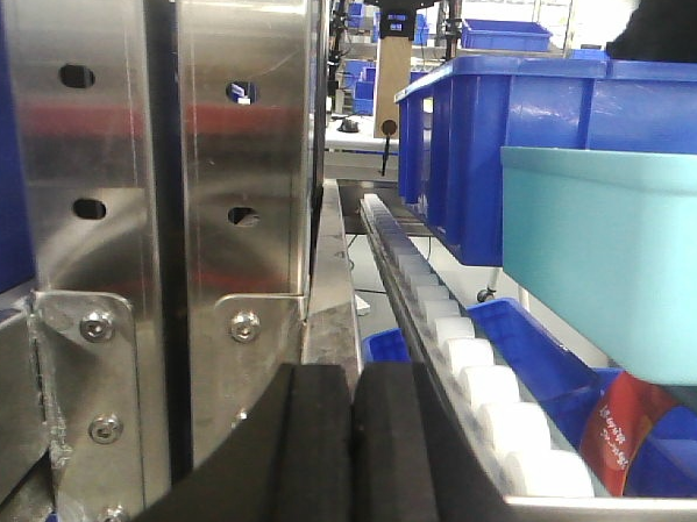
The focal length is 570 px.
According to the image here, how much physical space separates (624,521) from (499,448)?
0.06 metres

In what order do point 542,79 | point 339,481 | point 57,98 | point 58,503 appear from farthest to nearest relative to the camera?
point 542,79 > point 58,503 > point 57,98 > point 339,481

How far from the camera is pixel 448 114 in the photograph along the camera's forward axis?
54.0 cm

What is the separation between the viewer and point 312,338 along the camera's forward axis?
8.41 inches

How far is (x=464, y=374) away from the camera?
0.31 meters

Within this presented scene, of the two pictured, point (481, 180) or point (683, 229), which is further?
point (481, 180)

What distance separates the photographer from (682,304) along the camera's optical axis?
265 millimetres

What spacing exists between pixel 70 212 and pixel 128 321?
0.164 feet

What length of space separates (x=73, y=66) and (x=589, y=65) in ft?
1.23

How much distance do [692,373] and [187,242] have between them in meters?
0.24

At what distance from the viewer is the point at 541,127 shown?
462mm

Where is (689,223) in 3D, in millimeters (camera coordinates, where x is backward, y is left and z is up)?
(-252, -147, 16)

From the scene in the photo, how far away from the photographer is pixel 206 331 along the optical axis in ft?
0.81

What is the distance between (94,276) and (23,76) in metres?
0.08

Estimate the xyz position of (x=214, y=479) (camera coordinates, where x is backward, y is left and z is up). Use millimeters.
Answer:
(-77, 18, -29)

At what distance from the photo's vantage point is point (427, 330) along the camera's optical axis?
0.39m

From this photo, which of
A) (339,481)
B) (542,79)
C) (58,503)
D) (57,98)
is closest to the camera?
(339,481)

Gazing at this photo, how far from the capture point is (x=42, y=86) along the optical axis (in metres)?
0.21

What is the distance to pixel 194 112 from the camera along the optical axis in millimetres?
214

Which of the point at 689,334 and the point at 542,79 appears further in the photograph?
the point at 542,79

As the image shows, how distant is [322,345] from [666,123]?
1.285 ft

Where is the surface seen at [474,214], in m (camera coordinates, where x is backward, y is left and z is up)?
(-0.491, -0.107, 0.040)

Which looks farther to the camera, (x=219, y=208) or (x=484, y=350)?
(x=484, y=350)
